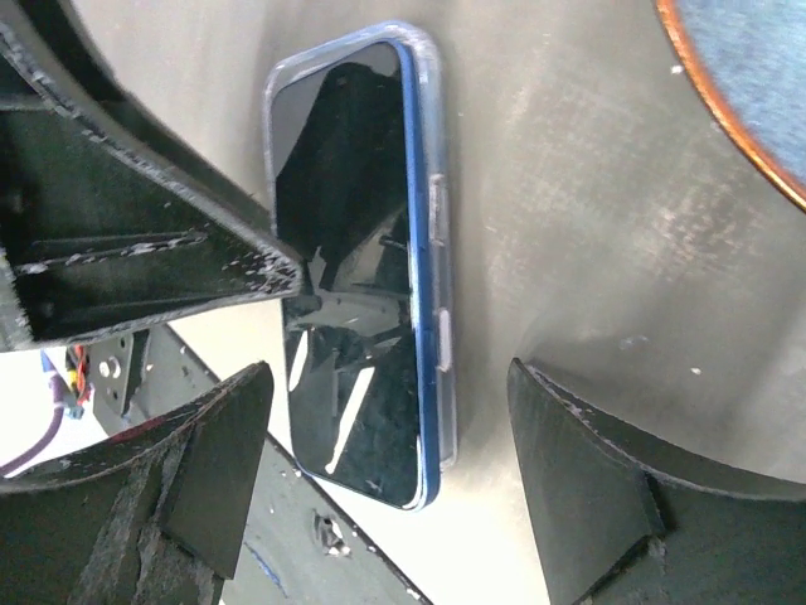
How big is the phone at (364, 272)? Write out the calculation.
Actual size ≈ 15.3 cm
Edge pixels: (347, 37), (381, 501)
Size in pixels = √((381 − 347)² + (501 − 37)²) = 465 px
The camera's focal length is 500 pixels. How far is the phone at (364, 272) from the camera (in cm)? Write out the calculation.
Distance = focal length × actual size ÷ size in pixels = 500 × 15.3 ÷ 465 = 16.5 cm
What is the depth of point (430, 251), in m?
0.147
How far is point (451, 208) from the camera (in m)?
0.156
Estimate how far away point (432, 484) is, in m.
0.151
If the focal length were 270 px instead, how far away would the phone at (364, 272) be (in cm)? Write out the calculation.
Distance = focal length × actual size ÷ size in pixels = 270 × 15.3 ÷ 465 = 8.9 cm
